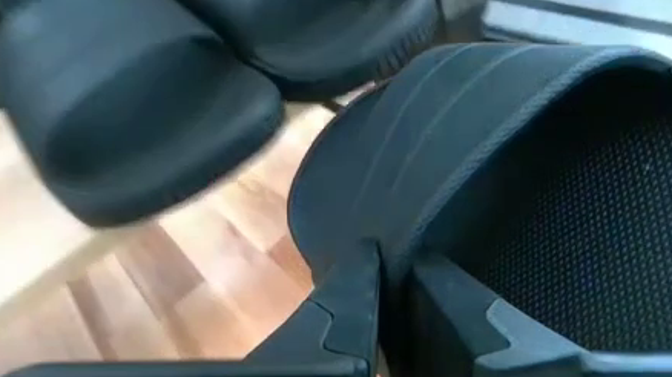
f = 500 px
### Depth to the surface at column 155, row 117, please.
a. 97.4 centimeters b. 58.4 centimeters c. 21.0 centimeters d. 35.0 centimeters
c. 21.0 centimeters

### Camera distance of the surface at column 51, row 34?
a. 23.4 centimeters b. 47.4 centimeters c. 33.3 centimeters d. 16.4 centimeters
a. 23.4 centimeters

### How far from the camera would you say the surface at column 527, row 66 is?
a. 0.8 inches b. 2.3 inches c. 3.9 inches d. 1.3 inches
c. 3.9 inches

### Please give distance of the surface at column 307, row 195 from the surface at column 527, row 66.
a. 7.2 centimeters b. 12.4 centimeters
a. 7.2 centimeters

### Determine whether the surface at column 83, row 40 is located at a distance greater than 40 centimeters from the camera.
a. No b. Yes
a. No

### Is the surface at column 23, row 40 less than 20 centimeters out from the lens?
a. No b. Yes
a. No

